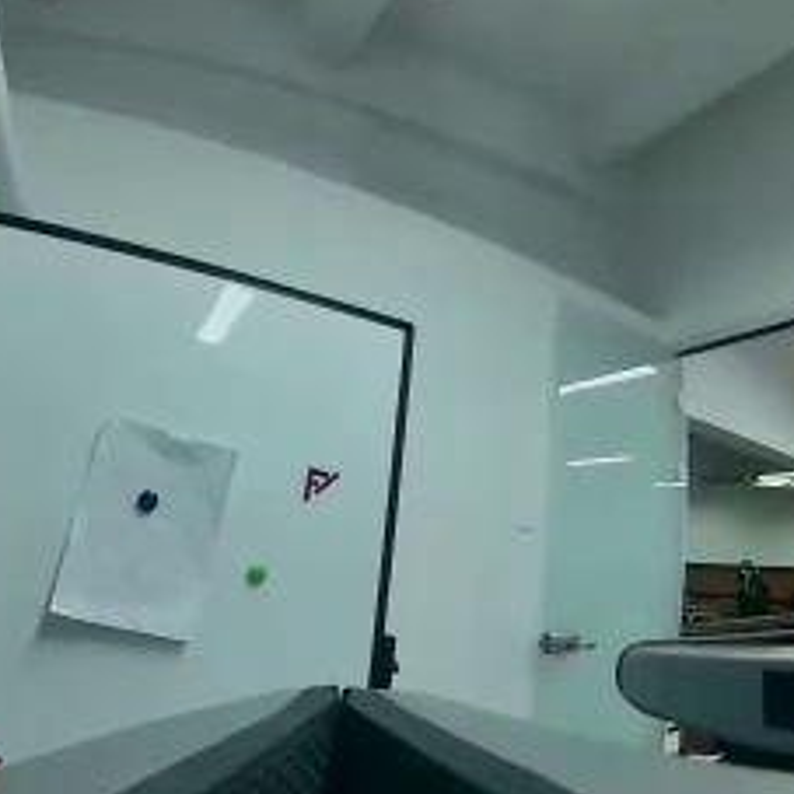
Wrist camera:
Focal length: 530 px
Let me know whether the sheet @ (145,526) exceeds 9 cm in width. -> Yes
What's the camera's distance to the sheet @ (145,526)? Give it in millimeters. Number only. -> 745
